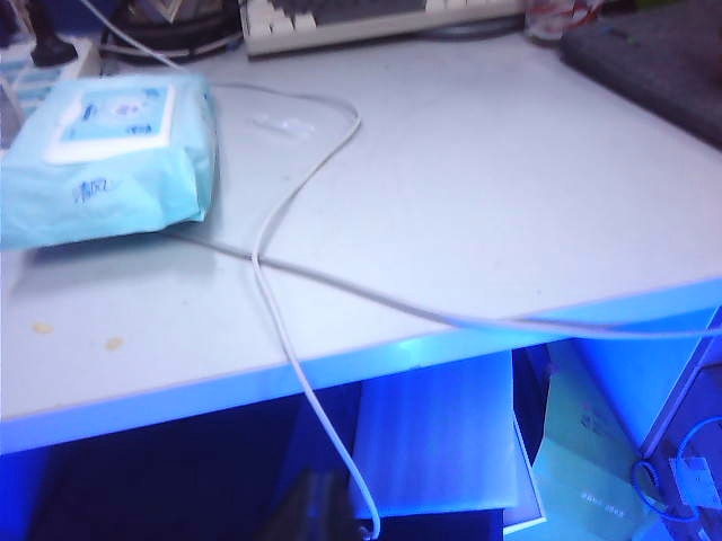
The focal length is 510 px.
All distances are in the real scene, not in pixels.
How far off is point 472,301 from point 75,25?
0.637m

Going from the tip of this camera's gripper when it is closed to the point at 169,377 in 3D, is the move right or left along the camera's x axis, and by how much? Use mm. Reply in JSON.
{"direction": "left", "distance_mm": 90}

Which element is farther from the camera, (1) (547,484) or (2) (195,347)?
(1) (547,484)

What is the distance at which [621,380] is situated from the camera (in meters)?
0.869

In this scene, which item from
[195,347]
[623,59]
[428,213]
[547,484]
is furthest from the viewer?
[547,484]

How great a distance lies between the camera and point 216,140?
1.416 ft

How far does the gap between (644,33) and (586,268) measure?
334 mm

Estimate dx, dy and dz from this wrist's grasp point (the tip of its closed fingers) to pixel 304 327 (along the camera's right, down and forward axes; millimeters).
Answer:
(-26, -8, 178)

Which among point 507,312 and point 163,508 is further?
point 163,508

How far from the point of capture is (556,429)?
0.833 metres

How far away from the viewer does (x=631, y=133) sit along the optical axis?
1.321ft

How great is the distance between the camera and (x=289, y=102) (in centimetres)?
49.1

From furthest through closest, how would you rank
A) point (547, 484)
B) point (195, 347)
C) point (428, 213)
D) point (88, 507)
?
point (547, 484) > point (88, 507) > point (428, 213) > point (195, 347)

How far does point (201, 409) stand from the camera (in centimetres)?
26.0

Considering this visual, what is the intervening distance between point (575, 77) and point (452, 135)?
0.537 feet

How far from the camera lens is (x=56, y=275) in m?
0.320

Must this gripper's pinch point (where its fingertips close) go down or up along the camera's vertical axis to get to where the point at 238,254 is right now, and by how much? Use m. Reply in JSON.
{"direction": "up", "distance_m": 0.049}

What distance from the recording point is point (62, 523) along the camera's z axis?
510 mm

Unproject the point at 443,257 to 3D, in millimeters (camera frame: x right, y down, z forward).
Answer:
(44, -9, 308)

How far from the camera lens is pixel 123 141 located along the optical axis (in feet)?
1.083

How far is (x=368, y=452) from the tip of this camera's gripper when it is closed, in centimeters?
78.2

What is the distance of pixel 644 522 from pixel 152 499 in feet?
2.655

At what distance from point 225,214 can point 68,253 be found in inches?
4.02

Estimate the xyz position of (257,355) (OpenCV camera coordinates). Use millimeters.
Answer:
(-58, 43, 261)

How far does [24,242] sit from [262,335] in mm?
153

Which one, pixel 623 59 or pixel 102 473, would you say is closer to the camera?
pixel 623 59

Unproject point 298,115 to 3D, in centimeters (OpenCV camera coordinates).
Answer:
(-6.6, -14.3, 46.7)
